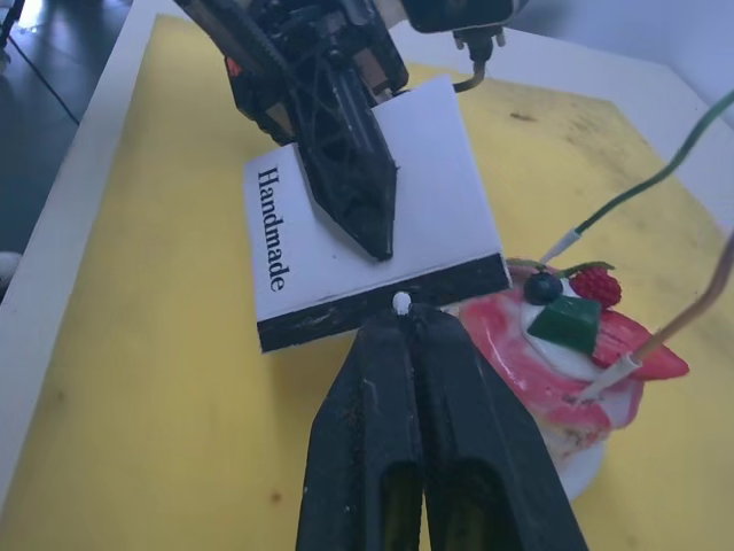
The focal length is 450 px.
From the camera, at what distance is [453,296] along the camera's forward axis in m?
0.14

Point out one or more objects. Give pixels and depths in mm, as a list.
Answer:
- match [400, 303]: 105 mm

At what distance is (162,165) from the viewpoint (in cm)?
28.6

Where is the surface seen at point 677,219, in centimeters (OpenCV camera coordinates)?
(28.8, -4.7, 41.4)

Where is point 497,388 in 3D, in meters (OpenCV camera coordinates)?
(0.020, 0.018, 0.069)

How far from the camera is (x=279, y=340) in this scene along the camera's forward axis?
153 millimetres

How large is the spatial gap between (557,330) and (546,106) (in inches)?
16.05

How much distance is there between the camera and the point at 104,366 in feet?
0.65

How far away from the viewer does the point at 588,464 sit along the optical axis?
0.21 m

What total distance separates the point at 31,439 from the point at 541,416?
19.4 cm

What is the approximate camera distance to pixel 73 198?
26.1cm

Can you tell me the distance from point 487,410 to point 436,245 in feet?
0.27

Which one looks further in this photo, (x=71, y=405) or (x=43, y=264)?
(x=43, y=264)

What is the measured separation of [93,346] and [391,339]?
17.8cm

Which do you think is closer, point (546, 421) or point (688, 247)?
point (546, 421)

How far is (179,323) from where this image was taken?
0.718ft

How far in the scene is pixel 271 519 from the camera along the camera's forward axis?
0.18 meters

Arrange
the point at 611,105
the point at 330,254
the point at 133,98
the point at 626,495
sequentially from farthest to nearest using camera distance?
1. the point at 611,105
2. the point at 133,98
3. the point at 626,495
4. the point at 330,254
